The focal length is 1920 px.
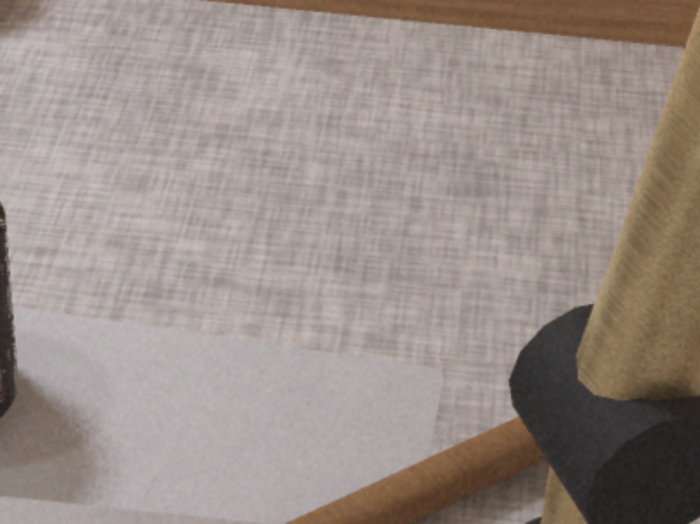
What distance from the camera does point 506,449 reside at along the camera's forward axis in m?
0.91

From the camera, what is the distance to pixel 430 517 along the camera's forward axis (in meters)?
0.91

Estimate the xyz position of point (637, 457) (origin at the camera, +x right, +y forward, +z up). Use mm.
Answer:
(110, 737, -75)

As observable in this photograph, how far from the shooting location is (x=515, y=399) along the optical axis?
0.80 m

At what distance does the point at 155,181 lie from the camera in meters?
1.11

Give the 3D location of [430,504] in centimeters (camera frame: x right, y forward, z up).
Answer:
(3.7, 89.2, -11.2)

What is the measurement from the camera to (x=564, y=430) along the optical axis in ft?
2.48

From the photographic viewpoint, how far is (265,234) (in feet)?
3.53

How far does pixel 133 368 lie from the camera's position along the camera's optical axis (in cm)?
98.2

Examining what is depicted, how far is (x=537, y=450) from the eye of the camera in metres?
0.92

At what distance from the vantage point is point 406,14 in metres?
1.46
